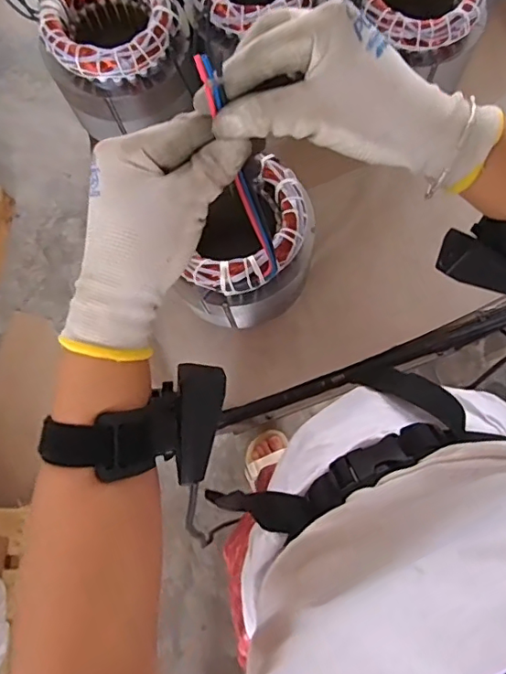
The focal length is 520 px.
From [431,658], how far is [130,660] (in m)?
0.155

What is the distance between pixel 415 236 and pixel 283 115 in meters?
0.392

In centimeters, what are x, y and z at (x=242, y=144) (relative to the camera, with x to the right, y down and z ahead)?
(-0.5, -11.3, 29.1)

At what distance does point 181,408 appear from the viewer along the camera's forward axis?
33.8cm

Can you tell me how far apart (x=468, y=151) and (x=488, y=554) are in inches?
7.67

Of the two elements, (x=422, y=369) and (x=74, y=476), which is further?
(x=422, y=369)

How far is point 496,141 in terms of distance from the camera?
0.253 m

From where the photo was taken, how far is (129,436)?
0.298 metres

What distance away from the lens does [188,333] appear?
62.2 cm

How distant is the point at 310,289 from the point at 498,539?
16.20 inches

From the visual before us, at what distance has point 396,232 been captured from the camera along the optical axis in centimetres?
61.6

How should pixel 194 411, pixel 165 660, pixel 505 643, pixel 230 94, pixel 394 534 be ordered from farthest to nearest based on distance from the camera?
pixel 165 660 > pixel 194 411 > pixel 394 534 > pixel 230 94 > pixel 505 643

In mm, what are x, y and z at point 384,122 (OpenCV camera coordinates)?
(69, -112, 254)

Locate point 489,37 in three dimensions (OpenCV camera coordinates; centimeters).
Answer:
(33.9, -43.0, 67.7)

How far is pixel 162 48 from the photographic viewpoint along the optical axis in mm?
519

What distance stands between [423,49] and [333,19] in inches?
13.42

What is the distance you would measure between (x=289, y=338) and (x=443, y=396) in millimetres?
233

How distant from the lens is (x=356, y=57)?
242 mm

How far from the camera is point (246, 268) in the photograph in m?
0.442

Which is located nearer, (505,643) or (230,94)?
(505,643)

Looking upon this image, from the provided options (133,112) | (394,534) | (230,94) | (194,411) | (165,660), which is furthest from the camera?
(165,660)

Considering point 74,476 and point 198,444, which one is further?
point 198,444

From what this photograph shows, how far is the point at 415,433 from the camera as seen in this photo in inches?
14.88
